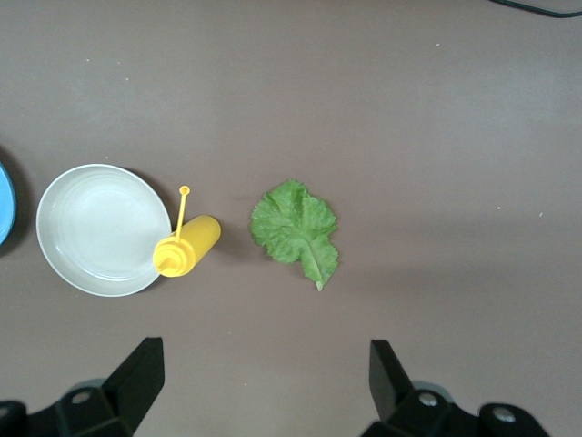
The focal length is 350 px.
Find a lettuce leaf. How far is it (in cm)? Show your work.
Location: (292, 222)
Opposite edges: (261, 201), (337, 258)
Size in pixels = √((337 − 261)² + (258 − 201)²) = 95 px
Actual size ≈ 14.1 cm
Distance = focal length × actual size / size in pixels = 350 × 14.1 / 95 = 51.9 cm
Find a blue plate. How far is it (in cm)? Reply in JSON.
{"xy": [6, 190], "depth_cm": 50.0}
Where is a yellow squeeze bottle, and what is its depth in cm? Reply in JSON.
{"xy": [178, 252], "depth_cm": 38.4}
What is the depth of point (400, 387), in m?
0.114
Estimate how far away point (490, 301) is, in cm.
54.7
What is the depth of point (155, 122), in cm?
50.0
